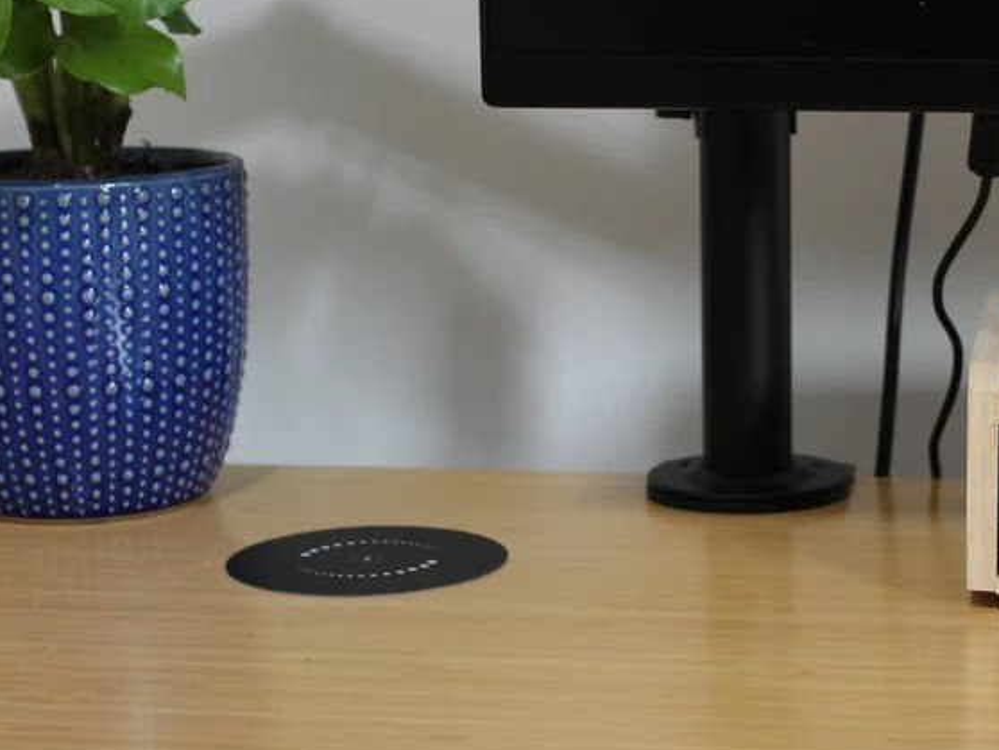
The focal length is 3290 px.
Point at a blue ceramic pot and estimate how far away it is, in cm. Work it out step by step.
Position in the image: (76, 330)
Endpoints: (15, 154), (122, 512)
Size in pixels = √((122 − 15)² + (512 − 154)²) = 374 px
Real size ≈ 12.5 cm
Distance = focal length × real size / size in pixels = 3290 × 12.5 / 374 = 110.0 cm
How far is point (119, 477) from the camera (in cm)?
111.1
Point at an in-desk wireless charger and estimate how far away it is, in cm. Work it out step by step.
Position in the image: (367, 562)
Endpoints: (228, 570), (507, 555)
Size in pixels = √((507 − 228)² + (570 − 555)²) = 279 px
Real size ≈ 9.0 cm
Distance = focal length × real size / size in pixels = 3290 × 9.0 / 279 = 106.1 cm
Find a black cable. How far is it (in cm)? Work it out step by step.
Position in the image: (899, 290)
Endpoints: (881, 477), (917, 115)
Size in pixels = √((917 − 881)² + (477 − 115)²) = 364 px
Real size ≈ 13.2 cm
Distance = focal length × real size / size in pixels = 3290 × 13.2 / 364 = 119.3 cm
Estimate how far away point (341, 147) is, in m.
1.270
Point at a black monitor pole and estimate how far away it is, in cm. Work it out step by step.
Position in the image: (747, 332)
Endpoints: (743, 110), (751, 511)
Size in pixels = √((751 − 743)² + (511 − 110)²) = 401 px
Real size ≈ 13.5 cm
Distance = focal length × real size / size in pixels = 3290 × 13.5 / 401 = 110.8 cm
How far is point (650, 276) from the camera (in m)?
1.250
